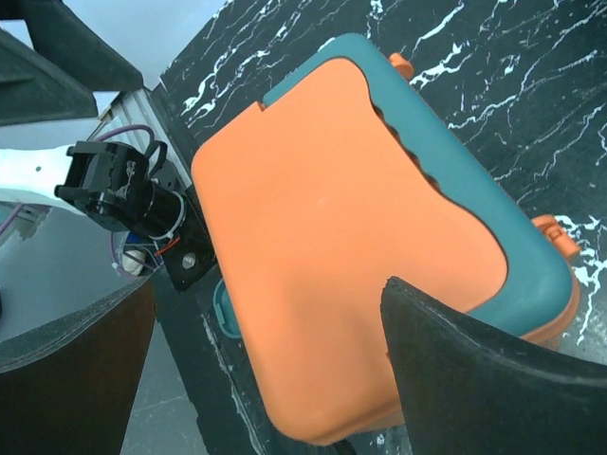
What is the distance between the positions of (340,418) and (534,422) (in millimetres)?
134

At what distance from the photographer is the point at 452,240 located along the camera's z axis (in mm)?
188

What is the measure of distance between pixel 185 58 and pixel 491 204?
0.591 metres

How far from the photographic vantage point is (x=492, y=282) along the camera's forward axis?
0.174 metres

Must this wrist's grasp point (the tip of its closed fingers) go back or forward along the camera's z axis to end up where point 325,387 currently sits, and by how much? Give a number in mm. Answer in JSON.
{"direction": "forward", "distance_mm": 42}

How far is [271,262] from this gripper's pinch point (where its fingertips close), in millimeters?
83

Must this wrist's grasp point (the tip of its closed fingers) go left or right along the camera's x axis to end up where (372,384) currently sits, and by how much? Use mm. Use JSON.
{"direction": "right", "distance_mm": 43}

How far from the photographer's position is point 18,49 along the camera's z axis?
200mm

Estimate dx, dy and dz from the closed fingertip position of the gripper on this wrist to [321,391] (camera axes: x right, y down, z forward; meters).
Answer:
(0.021, 0.056, 0.043)

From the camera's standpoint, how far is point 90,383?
9.2 centimetres

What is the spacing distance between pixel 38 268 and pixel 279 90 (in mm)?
589

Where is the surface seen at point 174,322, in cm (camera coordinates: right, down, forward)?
(-14.8, 10.9, 46.0)

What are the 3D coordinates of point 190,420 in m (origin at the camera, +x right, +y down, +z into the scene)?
(-0.115, 0.196, 0.405)

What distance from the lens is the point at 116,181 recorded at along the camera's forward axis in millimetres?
400

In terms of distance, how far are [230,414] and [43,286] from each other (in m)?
0.430

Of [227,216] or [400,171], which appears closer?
[400,171]

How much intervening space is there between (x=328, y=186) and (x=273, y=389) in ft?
0.363

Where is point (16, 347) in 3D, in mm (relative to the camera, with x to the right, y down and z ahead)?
(-58, 24, 78)

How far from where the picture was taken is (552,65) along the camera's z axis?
35.6 centimetres

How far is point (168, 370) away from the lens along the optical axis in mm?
441

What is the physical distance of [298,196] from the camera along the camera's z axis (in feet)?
0.780

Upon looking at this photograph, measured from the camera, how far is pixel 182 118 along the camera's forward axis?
59.1 cm

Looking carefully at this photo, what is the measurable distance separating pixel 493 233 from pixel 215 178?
0.173 m

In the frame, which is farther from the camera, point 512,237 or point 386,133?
point 386,133

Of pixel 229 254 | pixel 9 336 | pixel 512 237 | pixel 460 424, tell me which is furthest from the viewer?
pixel 9 336

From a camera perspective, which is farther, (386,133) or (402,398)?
(386,133)

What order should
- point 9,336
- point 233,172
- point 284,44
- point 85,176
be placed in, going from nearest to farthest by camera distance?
point 233,172 < point 85,176 < point 284,44 < point 9,336
